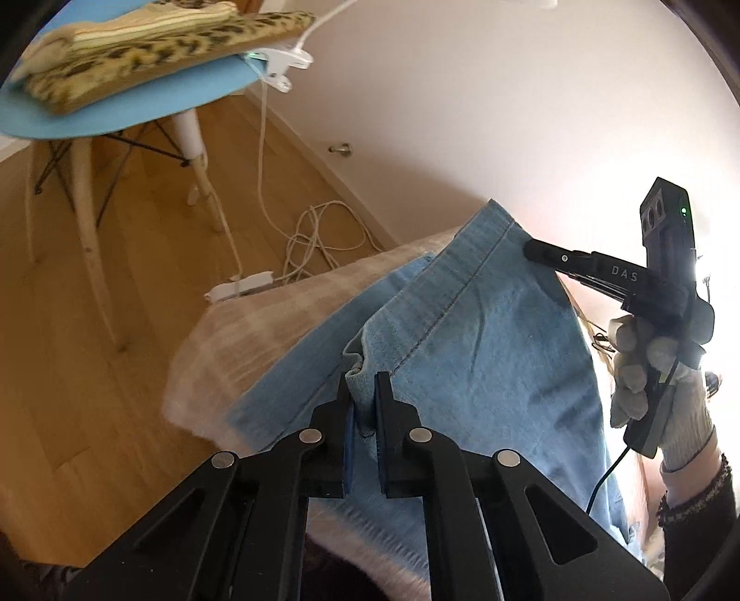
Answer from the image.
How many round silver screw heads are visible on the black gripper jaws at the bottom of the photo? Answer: There are four round silver screw heads.
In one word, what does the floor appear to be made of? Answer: Wood
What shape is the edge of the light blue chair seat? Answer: Rounded and curved
Depth to point (388,153), please. Answer in millimeters. Number only. Answer: 706
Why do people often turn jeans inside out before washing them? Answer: It helps keep the color on the outside from fading.
